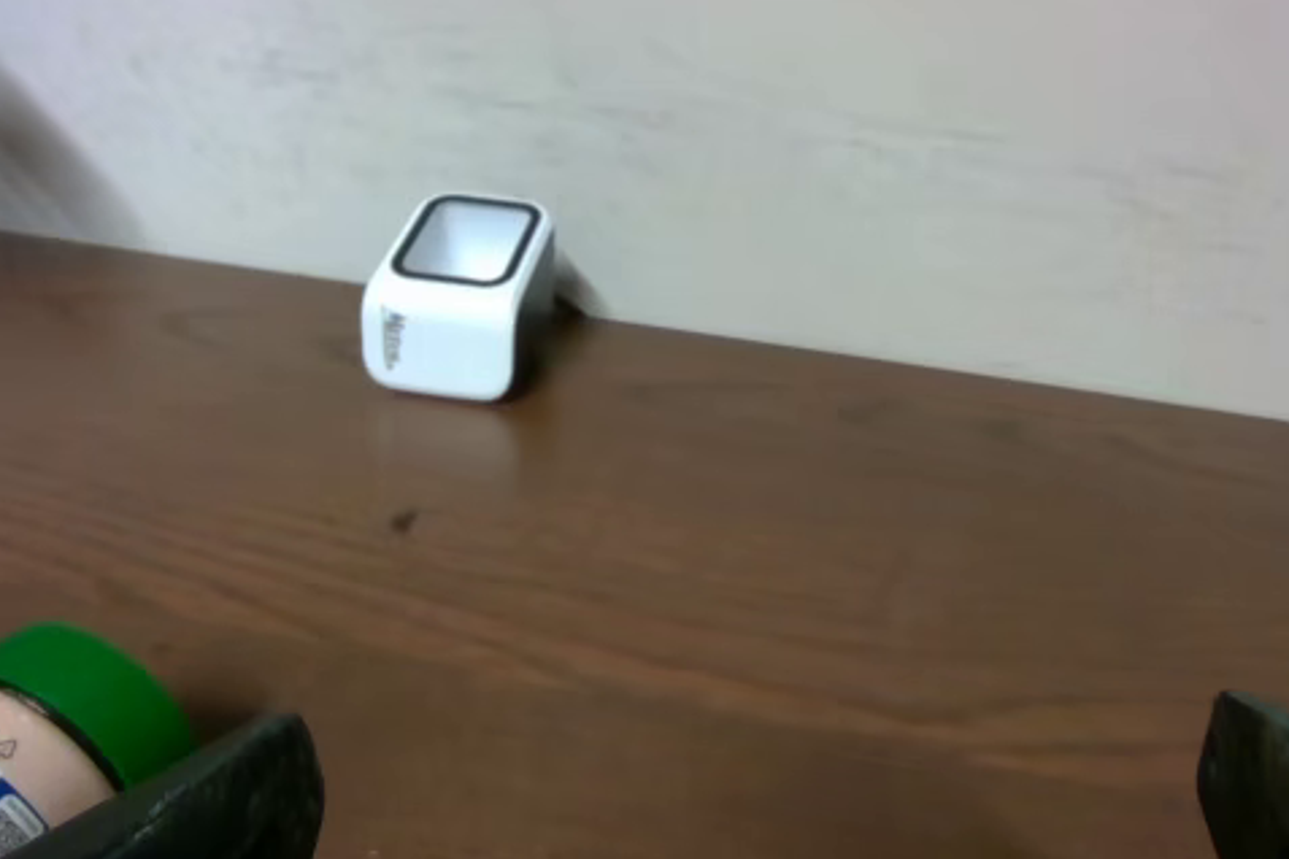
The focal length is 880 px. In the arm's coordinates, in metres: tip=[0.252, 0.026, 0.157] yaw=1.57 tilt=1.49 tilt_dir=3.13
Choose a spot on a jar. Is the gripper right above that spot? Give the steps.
Jar: at (39, 730)
Going straight down, the gripper lands: below the picture
Error right in the picture ≈ -0.166 m
Error up in the picture ≈ 0.088 m
Picture right, in the arm's axes = (cos(yaw), sin(yaw)) = (cos(1.57), sin(1.57)) = (0.001, 1.000)
Picture up, in the arm's axes = (-sin(yaw), cos(yaw)) = (-1.000, 0.001)
Move = error right × picture right + error up × picture up = -0.166 × (0.001, 1.000) + 0.088 × (-1.000, 0.001) = (-0.088, -0.166) m
Target = tip + move = (0.252, 0.026) + (-0.088, -0.166) = (0.164, -0.140) m
Length of the move = √((-0.088)² + (-0.166)²) = 0.188 m
Lined up (within 0.02 m)? 0.188 ≥ 0.02, so no
